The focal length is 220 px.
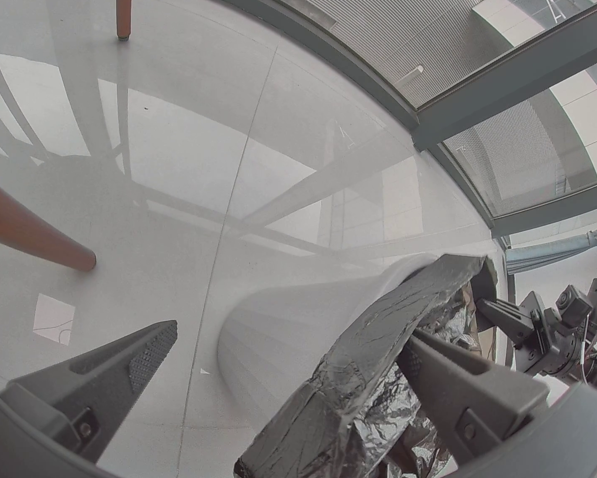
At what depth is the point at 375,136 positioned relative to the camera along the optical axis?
636 millimetres

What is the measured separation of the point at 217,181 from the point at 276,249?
14.3 centimetres

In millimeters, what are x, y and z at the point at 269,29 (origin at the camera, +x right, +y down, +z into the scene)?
(-67, -602, 453)

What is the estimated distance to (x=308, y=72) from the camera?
50.8 cm

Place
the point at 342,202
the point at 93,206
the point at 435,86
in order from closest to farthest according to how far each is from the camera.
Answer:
the point at 93,206 → the point at 342,202 → the point at 435,86

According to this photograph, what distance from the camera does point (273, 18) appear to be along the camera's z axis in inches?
17.49

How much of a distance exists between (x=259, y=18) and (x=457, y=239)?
3.935ft

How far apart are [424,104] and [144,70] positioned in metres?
1.009

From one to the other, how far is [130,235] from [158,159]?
114 millimetres

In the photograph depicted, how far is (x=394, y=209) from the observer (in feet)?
2.003

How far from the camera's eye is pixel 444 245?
32.23 inches

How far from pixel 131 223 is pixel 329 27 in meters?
0.826

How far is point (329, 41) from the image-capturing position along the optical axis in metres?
0.542

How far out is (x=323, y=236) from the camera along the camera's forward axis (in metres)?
0.430

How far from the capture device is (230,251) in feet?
0.991

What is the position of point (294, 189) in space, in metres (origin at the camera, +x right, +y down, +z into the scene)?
(-0.007, -0.092, 0.400)

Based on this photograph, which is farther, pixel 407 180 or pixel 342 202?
pixel 407 180

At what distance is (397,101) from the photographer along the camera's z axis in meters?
0.714

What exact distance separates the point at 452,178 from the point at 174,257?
140.2 cm

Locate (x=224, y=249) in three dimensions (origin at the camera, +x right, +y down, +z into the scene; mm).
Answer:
(-104, 15, 298)

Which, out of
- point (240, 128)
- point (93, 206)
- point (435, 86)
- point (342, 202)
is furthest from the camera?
point (435, 86)

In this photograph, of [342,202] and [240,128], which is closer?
[240,128]
